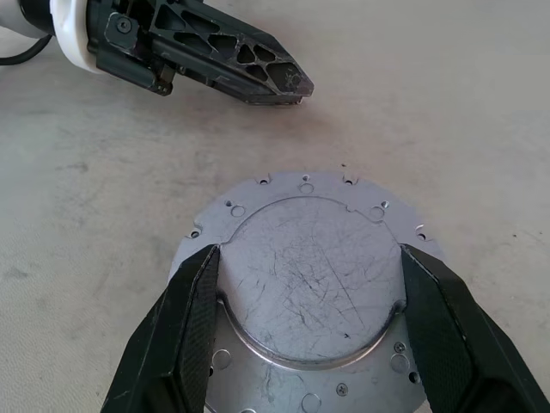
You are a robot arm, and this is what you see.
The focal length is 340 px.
range to the lid at (309, 284) = 4 inches
depth reading for the point at (436, 201) = 6 inches
estimated 3D distance, the point at (436, 201) to the lid at (309, 284) = 3 inches
